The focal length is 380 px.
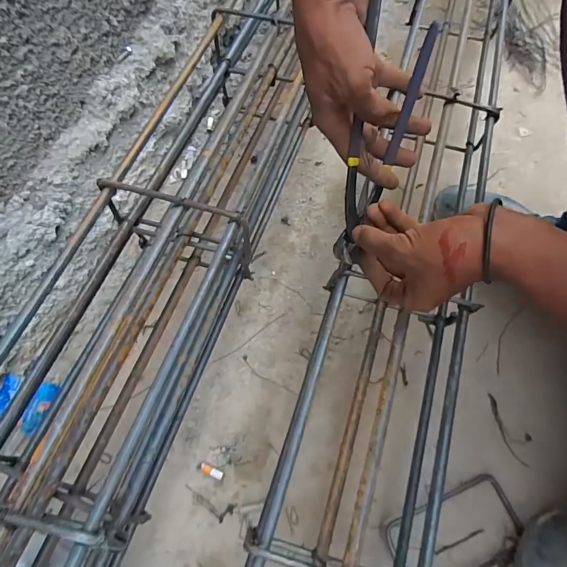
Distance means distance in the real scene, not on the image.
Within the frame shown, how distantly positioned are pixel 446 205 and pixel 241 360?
35.9cm

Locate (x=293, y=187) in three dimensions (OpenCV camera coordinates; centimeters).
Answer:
(1.6, -15.4, 61.0)

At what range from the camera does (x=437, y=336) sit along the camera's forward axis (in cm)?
41.1

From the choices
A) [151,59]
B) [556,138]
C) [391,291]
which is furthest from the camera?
[556,138]

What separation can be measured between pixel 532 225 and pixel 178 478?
43.0cm

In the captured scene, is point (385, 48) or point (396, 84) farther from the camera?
point (385, 48)

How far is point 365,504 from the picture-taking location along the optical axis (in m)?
0.29

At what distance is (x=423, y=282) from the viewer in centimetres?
29.0

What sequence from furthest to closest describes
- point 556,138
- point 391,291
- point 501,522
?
point 556,138 > point 501,522 > point 391,291

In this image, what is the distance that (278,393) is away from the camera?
47.1cm

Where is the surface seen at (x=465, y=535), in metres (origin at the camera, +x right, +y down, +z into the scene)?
(0.195, 0.269, 0.404)

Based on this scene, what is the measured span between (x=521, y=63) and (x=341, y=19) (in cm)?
66.2

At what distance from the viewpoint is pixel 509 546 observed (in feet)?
1.30

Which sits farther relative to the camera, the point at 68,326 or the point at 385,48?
the point at 385,48

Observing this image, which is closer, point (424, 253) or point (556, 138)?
point (424, 253)

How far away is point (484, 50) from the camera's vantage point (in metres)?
0.64

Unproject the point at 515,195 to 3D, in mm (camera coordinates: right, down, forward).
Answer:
(369, -139, 599)

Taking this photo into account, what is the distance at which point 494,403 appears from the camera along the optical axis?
46.4 cm

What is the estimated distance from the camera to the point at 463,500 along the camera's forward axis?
1.373 feet

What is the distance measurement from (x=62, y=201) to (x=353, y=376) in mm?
405

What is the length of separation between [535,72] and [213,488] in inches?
35.14

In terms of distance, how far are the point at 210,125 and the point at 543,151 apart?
1.858 feet

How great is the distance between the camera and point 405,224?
33.3 cm
